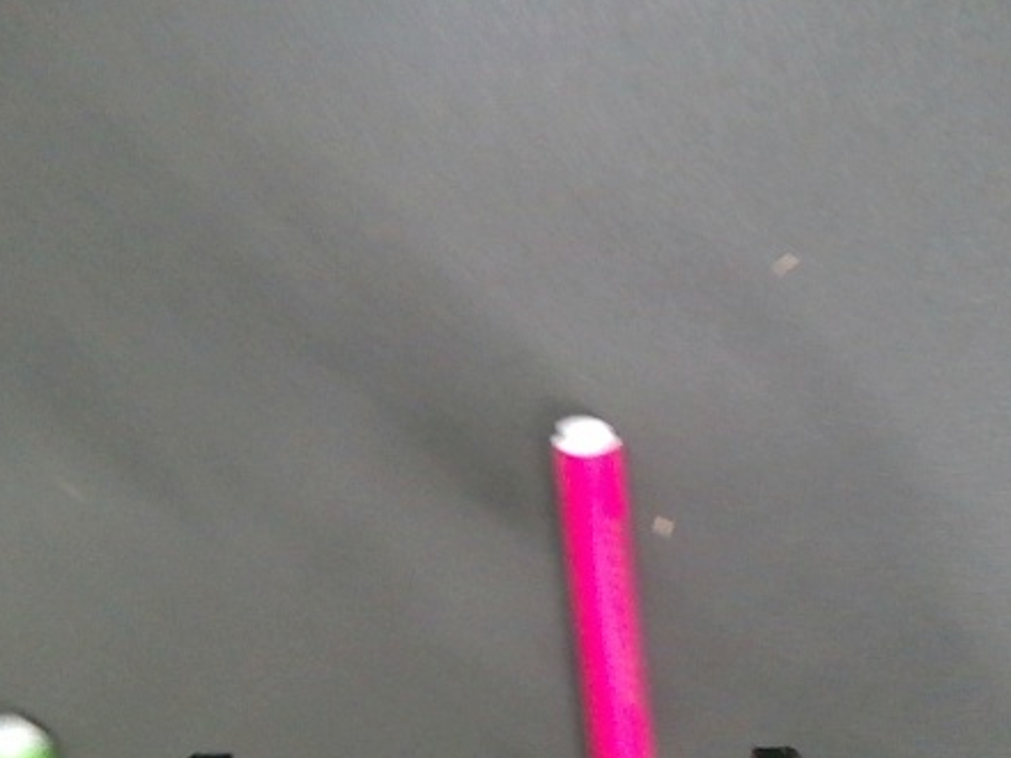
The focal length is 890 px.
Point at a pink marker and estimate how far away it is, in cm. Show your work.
Location: (584, 442)
Edge pixels: (580, 651), (639, 644)
Apparent span = sqrt((639 - 580)^2 + (651 - 644)^2) = 59 px
True span: about 1.6 cm
Distance from the camera = focal length * true span / apparent span = 890 * 1.6 / 59 = 24.1 cm
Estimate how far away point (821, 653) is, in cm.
23.9
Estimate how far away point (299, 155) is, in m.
0.221
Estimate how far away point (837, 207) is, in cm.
20.6
